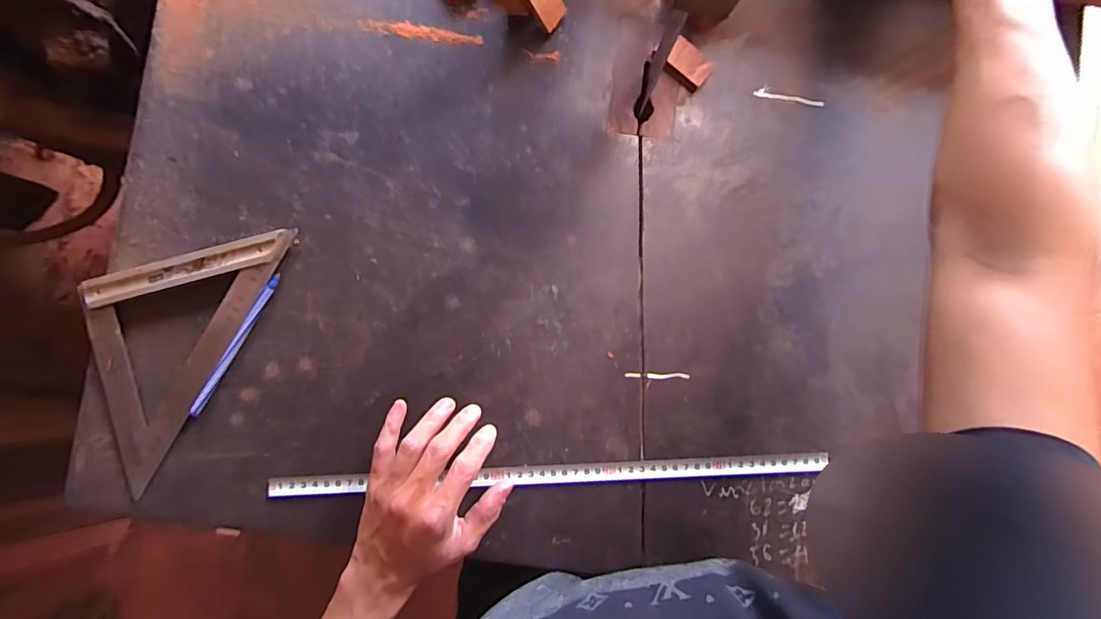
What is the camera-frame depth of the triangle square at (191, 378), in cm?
42.6
